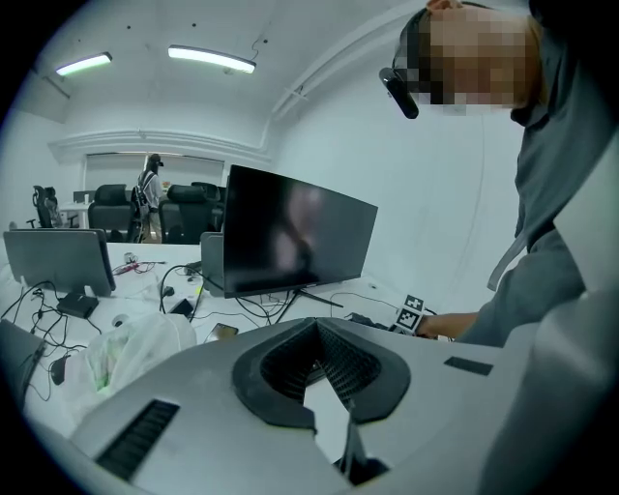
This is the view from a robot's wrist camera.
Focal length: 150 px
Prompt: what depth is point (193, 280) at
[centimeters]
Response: Roughly 53.7 cm

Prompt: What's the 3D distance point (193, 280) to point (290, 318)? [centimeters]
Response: Roughly 46.1 cm

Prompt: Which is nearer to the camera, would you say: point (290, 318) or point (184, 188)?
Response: Point (290, 318)

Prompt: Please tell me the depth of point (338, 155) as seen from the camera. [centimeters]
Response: Roughly 139.4 cm

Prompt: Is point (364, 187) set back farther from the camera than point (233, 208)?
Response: Yes

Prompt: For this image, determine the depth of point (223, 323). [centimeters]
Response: Roughly 40.0 cm

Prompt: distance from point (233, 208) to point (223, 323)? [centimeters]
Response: Roughly 36.3 cm

